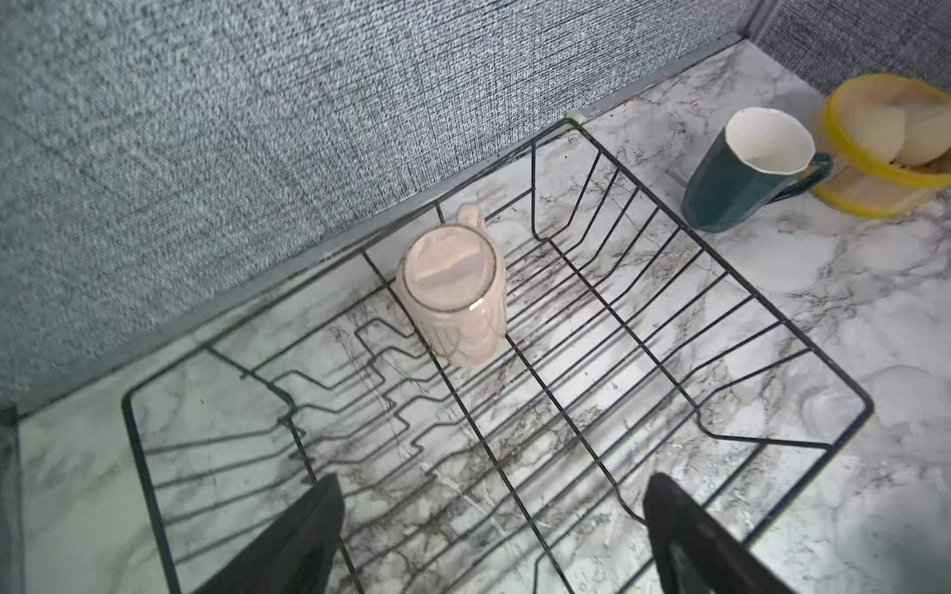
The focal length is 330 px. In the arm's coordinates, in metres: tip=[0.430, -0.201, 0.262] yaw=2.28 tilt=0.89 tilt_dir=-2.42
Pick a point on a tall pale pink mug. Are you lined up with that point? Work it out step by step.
Tall pale pink mug: pixel (452, 293)
Where the gripper would land if it went straight down: (489, 471)
Gap right in the image ≈ -0.025 m
Gap up in the image ≈ 0.108 m
Image right, in the arm's axes = (cos(yaw), sin(yaw)) = (cos(2.28), sin(2.28)) = (-0.651, 0.759)
Image up, in the arm's axes = (-sin(yaw), cos(yaw)) = (-0.759, -0.651)
Move = gap right × image right + gap up × image up = -0.025 × (-0.651, 0.759) + 0.108 × (-0.759, -0.651) = (-0.066, -0.089) m
Target = tip + move = (0.430, -0.201) + (-0.066, -0.089) = (0.364, -0.290) m
Length of the move = √((-0.066)² + (-0.089)²) = 0.111 m
Lined up (within 0.02 m)? 0.111 ≥ 0.02, so no
